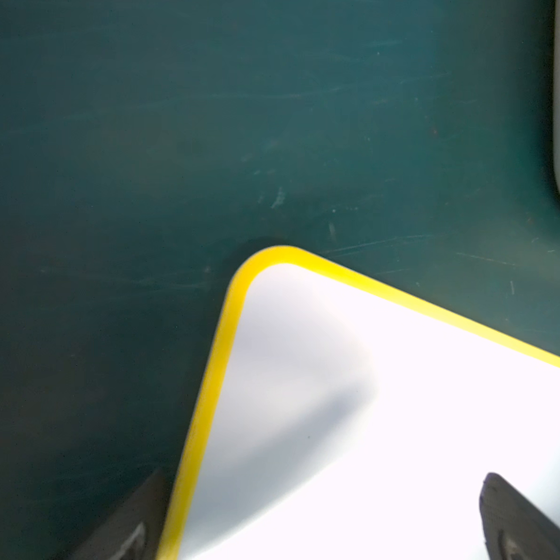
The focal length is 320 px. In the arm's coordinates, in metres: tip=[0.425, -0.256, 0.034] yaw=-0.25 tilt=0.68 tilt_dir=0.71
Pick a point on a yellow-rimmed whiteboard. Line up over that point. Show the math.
Yellow-rimmed whiteboard: at (366, 401)
Spot straight below the gripper: (301, 453)
Offset right in the picture: about 0.027 m
Offset up in the picture: about 0.014 m
Picture right, in the arm's axes = (cos(yaw), sin(yaw)) = (cos(-0.25), sin(-0.25)) = (0.969, -0.247)
Picture up, in the arm's axes = (-sin(yaw), cos(yaw)) = (0.247, 0.969)
Move = offset right * picture right + offset up * picture up = 0.027 * (0.969, -0.247) + 0.014 * (0.247, 0.969) = (0.030, 0.007) m
Goal = tip + move = (0.425, -0.256) + (0.030, 0.007) = (0.455, -0.249) m
Distance to move = sqrt(0.030^2 + 0.007^2) = 0.031 m
Already lined up (within 0.02 m)? 0.031 >= 0.02, so no
